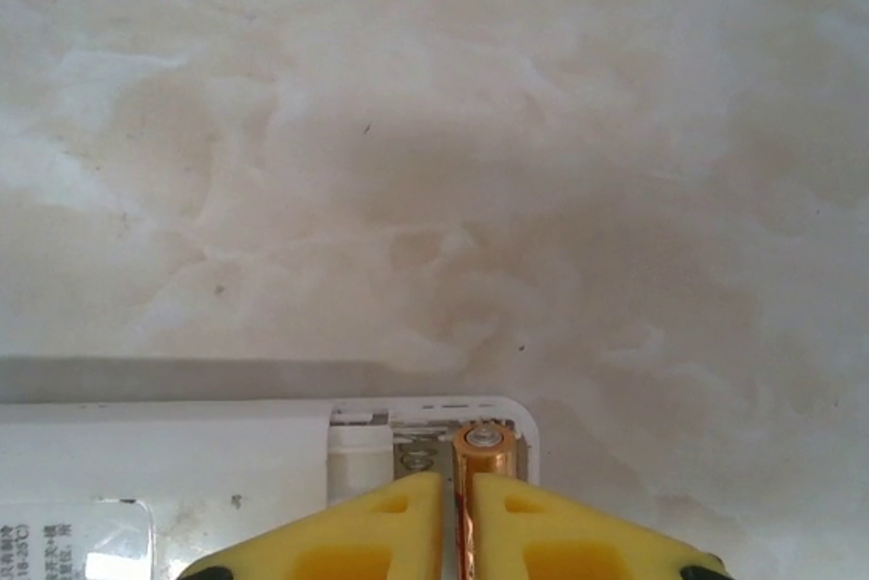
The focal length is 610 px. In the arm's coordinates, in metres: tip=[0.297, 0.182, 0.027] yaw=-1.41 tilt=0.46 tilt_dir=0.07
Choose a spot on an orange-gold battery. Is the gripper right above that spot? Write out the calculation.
Orange-gold battery: pixel (481, 442)
Where the gripper would land: (453, 463)
Offset right in the image ≈ 0.004 m
Offset up in the image ≈ 0.008 m
Image right, in the arm's axes = (cos(yaw), sin(yaw)) = (cos(-1.41), sin(-1.41)) = (0.160, -0.987)
Image up, in the arm's axes = (-sin(yaw), cos(yaw)) = (0.987, 0.160)
Move = offset right × image right + offset up × image up = 0.004 × (0.160, -0.987) + 0.008 × (0.987, 0.160) = (0.009, -0.003) m
Target = tip + move = (0.297, 0.182) + (0.009, -0.003) = (0.306, 0.179) m
Length of the move = √(0.009² + (-0.003)²) = 0.009 m
Lined up (within 0.02 m)? 0.009 < 0.02, so yes
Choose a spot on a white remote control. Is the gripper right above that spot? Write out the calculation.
White remote control: pixel (145, 470)
Where the gripper would land: (453, 463)
Offset right in the image ≈ -0.048 m
Offset up in the image ≈ 0.005 m
Image right, in the arm's axes = (cos(yaw), sin(yaw)) = (cos(-1.41), sin(-1.41)) = (0.160, -0.987)
Image up, in the arm's axes = (-sin(yaw), cos(yaw)) = (0.987, 0.160)
Move = offset right × image right + offset up × image up = -0.048 × (0.160, -0.987) + 0.005 × (0.987, 0.160) = (-0.003, 0.048) m
Target = tip + move = (0.297, 0.182) + (-0.003, 0.048) = (0.294, 0.230) m
Length of the move = √((-0.003)² + 0.048²) = 0.048 m
Lined up (within 0.02 m)? 0.048 ≥ 0.02, so no
